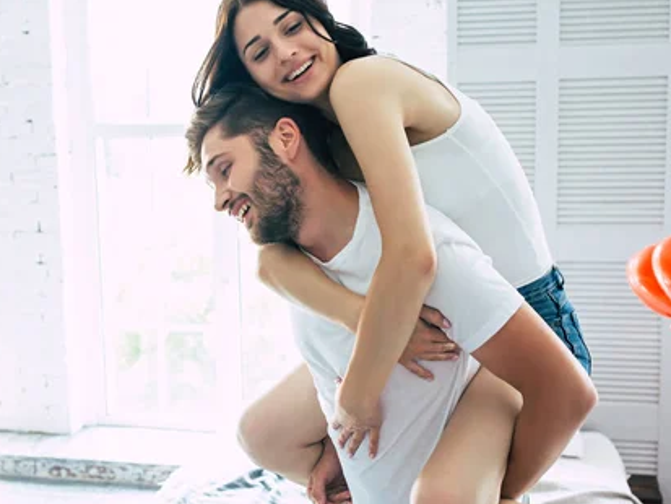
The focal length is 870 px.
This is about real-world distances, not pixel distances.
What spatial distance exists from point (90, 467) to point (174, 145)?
156 centimetres

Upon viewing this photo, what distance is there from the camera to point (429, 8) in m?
3.68

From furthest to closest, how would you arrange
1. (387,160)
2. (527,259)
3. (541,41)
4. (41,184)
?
(41,184), (541,41), (527,259), (387,160)

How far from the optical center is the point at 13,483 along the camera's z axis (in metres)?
4.06

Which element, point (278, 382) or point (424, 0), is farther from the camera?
point (424, 0)

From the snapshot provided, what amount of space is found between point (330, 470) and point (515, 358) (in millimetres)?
521

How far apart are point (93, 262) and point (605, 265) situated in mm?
2418

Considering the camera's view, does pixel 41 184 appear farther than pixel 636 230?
Yes

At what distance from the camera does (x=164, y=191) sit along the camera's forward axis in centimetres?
429

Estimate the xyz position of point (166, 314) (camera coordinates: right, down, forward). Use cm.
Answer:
(-85, 31, 438)

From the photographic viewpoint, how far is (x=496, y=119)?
353cm

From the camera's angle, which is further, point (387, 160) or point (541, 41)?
point (541, 41)

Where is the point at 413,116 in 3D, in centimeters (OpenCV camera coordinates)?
(12, -21, 136)

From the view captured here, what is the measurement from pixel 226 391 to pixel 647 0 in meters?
2.56

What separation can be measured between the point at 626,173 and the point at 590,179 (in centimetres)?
14

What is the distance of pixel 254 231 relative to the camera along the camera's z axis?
50.7 inches

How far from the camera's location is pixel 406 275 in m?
1.15

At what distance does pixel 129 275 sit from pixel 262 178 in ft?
10.8

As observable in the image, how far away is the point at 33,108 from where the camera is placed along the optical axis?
4.11m

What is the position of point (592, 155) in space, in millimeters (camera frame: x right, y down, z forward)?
(1012, -382, 3464)

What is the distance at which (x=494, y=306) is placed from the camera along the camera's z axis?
1.15 m

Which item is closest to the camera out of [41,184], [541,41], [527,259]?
[527,259]

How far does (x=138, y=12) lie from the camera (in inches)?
165
